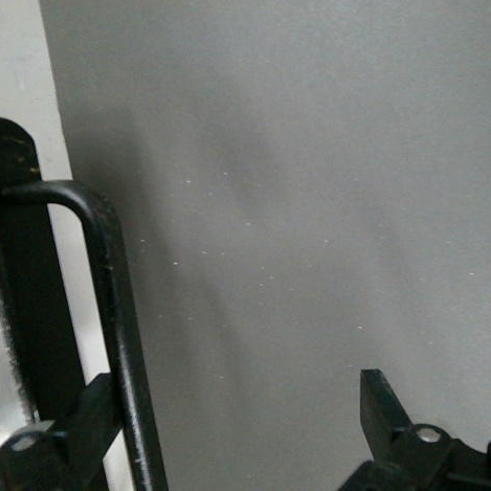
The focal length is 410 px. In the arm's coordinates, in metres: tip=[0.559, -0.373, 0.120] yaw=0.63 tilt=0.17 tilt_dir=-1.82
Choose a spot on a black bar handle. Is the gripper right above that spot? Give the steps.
Black bar handle: at (114, 334)
Where the gripper would land: (278, 295)
Gap right in the image ≈ -0.035 m
Gap up in the image ≈ 0.039 m (as if seen from straight overhead; perspective puts the point's pixel below the landing spot)
Image right, in the arm's axes = (cos(yaw), sin(yaw)) = (cos(0.63), sin(0.63)) = (0.808, 0.589)
Image up, in the arm's axes = (-sin(yaw), cos(yaw)) = (-0.589, 0.808)
Move = gap right × image right + gap up × image up = -0.035 × (0.808, 0.589) + 0.039 × (-0.589, 0.808) = (-0.051, 0.011) m
Goal = tip + move = (0.559, -0.373) + (-0.051, 0.011) = (0.508, -0.362) m
Length of the move = √((-0.051)² + 0.011²) = 0.052 m
Lined up (within 0.02 m)? 0.052 ≥ 0.02, so no
